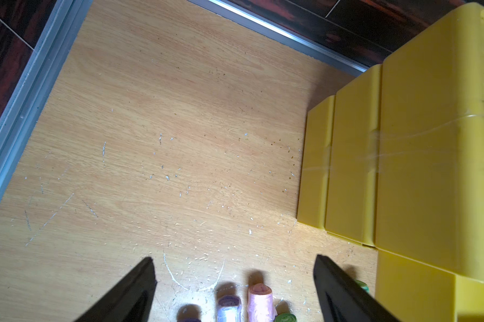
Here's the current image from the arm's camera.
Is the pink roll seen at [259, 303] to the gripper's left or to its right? right
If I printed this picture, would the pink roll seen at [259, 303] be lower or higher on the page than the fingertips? lower
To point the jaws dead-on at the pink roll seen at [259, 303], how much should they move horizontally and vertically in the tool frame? right 1.6 inches / down 8.3 inches
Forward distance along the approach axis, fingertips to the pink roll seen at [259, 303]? 3.6 inches
